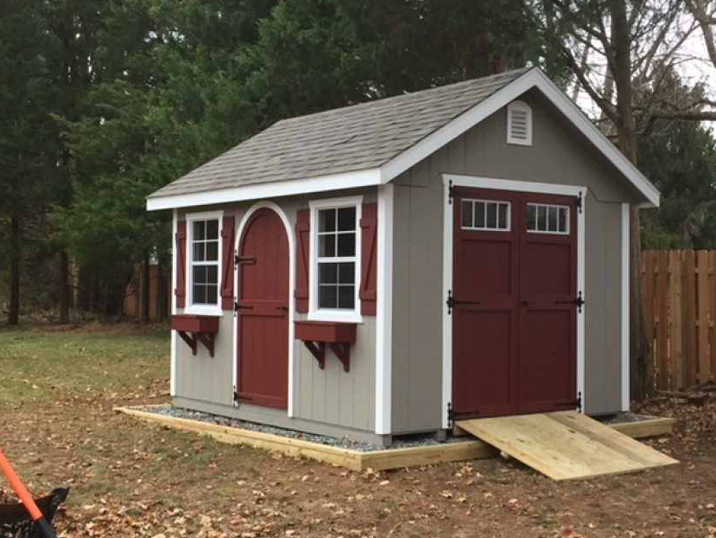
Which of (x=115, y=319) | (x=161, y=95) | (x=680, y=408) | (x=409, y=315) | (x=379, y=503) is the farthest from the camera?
(x=115, y=319)

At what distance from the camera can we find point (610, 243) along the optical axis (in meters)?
10.5

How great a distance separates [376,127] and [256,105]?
829 cm

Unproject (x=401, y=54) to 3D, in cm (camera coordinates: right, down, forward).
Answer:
(73, -361, 1605)

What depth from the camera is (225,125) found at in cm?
1815

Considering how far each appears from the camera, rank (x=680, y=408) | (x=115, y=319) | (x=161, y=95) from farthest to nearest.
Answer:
(x=115, y=319)
(x=161, y=95)
(x=680, y=408)

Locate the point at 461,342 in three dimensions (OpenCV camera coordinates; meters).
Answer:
(1.01, 0.71, 9.29)

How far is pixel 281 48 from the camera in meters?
17.6

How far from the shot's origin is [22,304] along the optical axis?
31326mm

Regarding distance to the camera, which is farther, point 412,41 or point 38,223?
point 38,223

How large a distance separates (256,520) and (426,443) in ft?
8.47

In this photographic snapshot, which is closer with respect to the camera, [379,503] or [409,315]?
[379,503]

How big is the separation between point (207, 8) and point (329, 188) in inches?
462

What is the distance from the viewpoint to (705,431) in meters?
10.3

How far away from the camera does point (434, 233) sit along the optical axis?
9151mm

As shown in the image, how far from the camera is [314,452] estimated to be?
8.77m

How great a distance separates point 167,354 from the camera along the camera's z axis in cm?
1952

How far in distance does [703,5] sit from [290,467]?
28.9 ft

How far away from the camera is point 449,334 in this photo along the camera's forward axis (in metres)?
9.19

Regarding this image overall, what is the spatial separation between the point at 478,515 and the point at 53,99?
22.9 meters

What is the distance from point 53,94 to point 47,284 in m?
6.68

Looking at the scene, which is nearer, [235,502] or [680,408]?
[235,502]

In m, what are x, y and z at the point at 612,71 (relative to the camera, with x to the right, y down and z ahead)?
(3.47, -2.69, 12.94)
